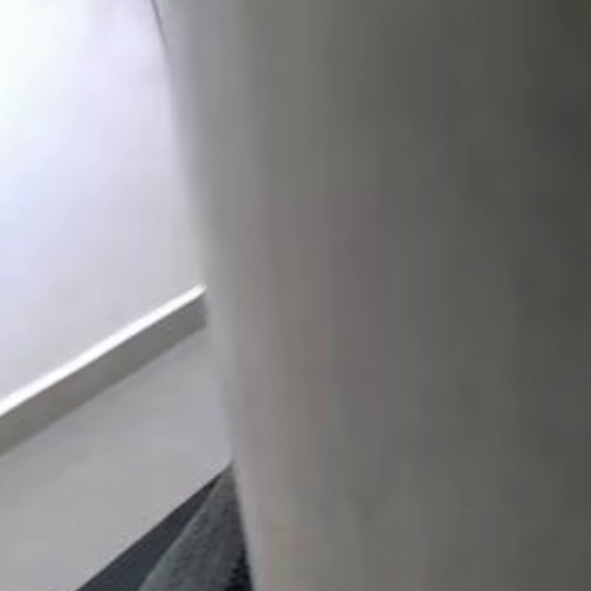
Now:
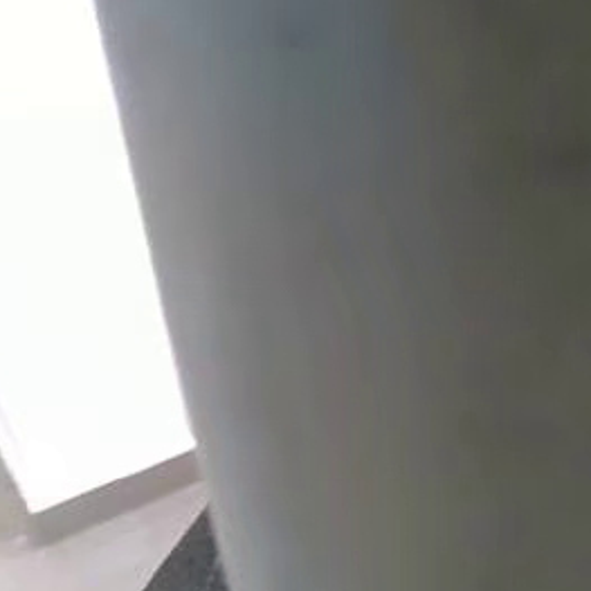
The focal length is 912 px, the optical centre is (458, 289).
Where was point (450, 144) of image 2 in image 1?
out of view
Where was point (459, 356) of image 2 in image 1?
out of view
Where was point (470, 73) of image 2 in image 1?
out of view
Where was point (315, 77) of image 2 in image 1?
out of view
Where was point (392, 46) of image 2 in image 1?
out of view
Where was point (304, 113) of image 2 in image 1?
out of view
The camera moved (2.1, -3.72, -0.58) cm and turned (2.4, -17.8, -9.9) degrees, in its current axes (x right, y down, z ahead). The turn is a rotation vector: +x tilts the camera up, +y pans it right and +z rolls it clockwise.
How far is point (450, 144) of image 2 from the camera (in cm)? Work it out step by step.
Same point in image 1: out of view, so can't triangulate
Estimated depth ≈ 4.8 cm
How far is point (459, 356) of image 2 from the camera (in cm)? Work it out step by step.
Same point in image 1: out of view, so can't triangulate
Estimated depth ≈ 5.2 cm
